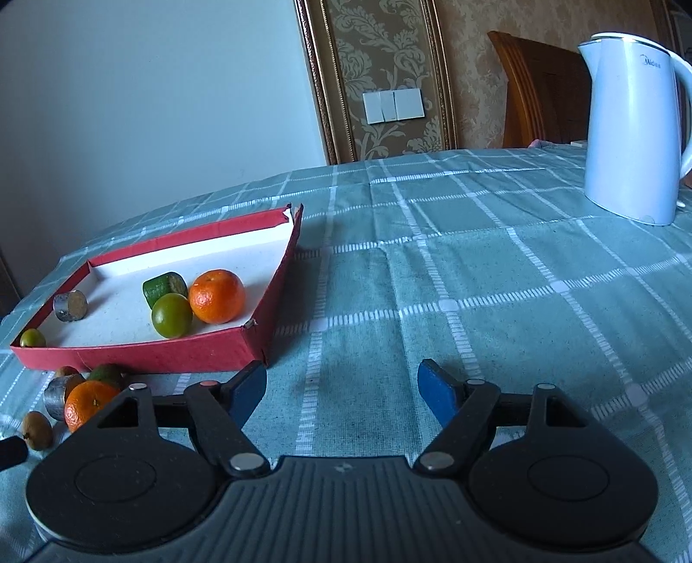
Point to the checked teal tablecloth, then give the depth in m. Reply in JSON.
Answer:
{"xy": [475, 281], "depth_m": 0.228}

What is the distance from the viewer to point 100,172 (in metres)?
0.714

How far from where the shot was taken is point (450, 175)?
451 mm

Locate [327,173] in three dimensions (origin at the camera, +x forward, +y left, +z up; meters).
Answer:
(0.570, 0.030, 0.210)

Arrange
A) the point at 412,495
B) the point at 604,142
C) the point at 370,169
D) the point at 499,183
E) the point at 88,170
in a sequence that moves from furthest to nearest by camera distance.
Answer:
1. the point at 88,170
2. the point at 370,169
3. the point at 499,183
4. the point at 604,142
5. the point at 412,495

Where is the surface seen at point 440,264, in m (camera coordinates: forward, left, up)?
(0.256, -0.079, 0.020)

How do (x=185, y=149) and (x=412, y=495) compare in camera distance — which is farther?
(x=185, y=149)

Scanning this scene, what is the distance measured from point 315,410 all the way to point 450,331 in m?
0.093

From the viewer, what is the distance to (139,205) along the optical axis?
803 mm

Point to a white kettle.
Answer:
(633,125)

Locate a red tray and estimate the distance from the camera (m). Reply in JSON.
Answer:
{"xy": [142, 357], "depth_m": 0.183}

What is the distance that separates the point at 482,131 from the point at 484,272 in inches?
37.18

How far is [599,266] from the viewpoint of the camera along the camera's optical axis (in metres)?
0.211

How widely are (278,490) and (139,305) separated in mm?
307

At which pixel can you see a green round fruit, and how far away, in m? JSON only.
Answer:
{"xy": [171, 315], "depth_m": 0.217}

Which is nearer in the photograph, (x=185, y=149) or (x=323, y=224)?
(x=323, y=224)

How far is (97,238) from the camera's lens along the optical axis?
0.603 meters

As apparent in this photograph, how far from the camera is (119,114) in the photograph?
65.6cm

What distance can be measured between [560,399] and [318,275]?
0.220 meters

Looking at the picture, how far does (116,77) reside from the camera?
59.8 centimetres

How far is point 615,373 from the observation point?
131 mm
